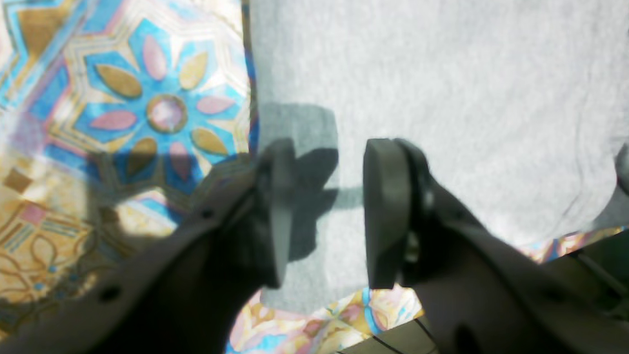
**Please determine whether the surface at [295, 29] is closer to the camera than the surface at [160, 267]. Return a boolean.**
False

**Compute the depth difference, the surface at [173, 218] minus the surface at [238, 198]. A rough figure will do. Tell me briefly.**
Something like 3 inches.

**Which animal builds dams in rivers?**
The beaver

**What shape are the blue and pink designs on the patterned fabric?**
They are shaped like flowers with pointed petals.

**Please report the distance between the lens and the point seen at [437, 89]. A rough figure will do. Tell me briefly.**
Around 7 inches.

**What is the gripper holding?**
The gripper doesn't seem to be holding anything, as its fingers are open.

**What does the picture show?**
A dark two-fingered gripper is above a plain grey cloth lying on a colourful patterned cloth.

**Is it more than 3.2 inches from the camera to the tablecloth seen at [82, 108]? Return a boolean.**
True

